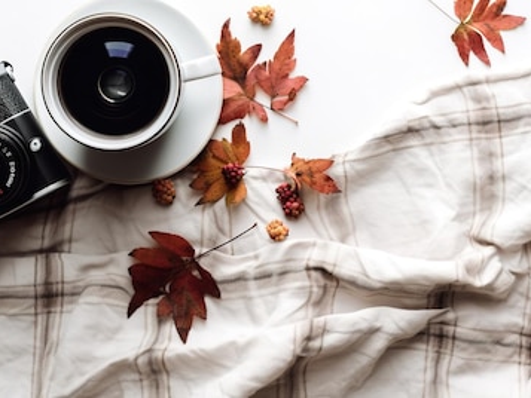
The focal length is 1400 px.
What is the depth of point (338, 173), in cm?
110.2
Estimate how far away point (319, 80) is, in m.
1.11
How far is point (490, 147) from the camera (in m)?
1.10
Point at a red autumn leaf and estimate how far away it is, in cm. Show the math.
Pixel: (171, 281)
Opposite edges: (149, 233), (191, 327)
Apparent size = √((191 − 149)² + (327 − 233)²) = 103 px
Actual size ≈ 8.0 cm
Distance from the camera = focal length × actual size ÷ apparent size = 1400 × 8.0 ÷ 103 = 108.7 cm
